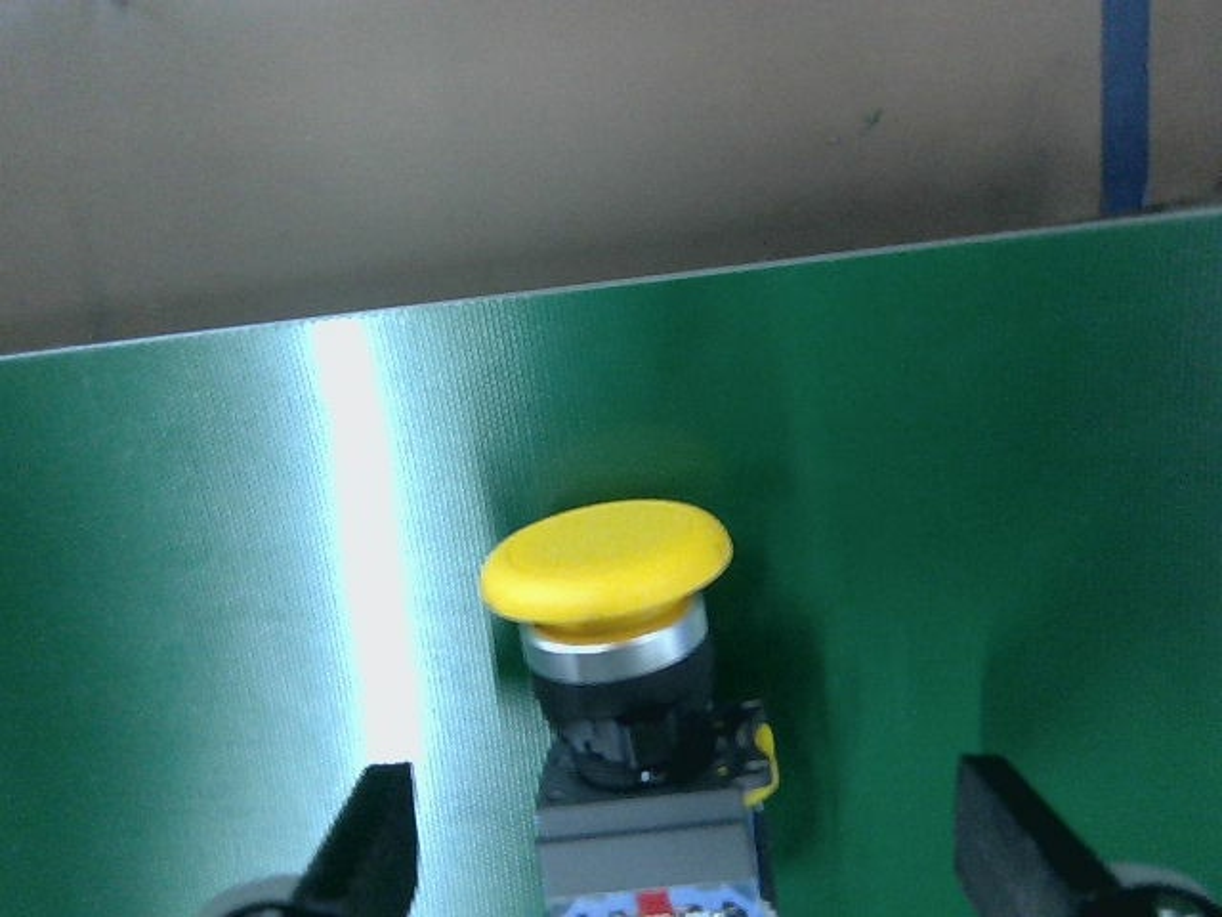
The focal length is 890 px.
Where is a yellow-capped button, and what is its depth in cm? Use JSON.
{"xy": [604, 568], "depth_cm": 13.5}
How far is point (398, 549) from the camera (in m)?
0.163
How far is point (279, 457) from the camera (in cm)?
16.2
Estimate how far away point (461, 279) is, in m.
0.223
